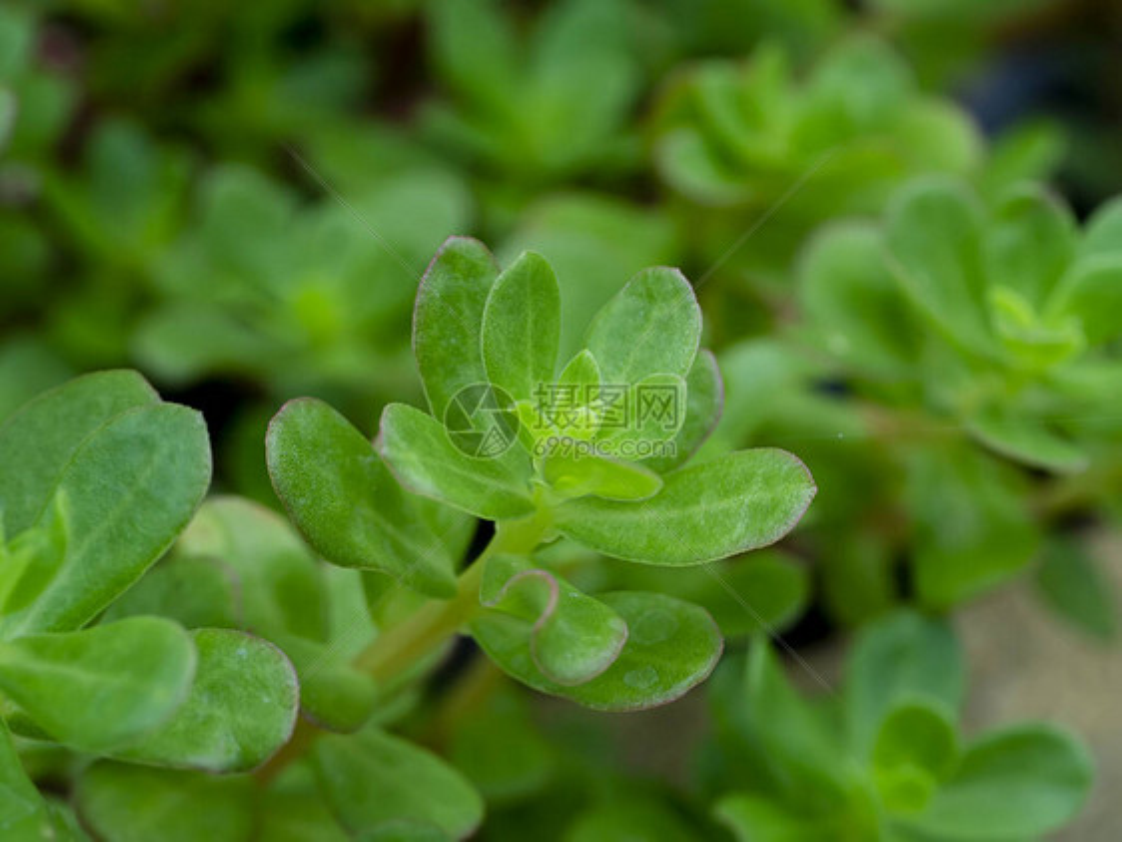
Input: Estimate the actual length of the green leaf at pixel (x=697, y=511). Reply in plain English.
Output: Somewhere around 21 mm.
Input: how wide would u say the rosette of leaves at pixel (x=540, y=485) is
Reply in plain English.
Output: About 42 mm.
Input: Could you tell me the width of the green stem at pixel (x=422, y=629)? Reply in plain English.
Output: Around 4 mm, I'd say.
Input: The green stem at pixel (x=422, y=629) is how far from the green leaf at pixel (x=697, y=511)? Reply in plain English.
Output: Just about 31 mm.
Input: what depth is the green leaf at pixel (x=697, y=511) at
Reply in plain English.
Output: Roughly 161 mm from the viewpoint.
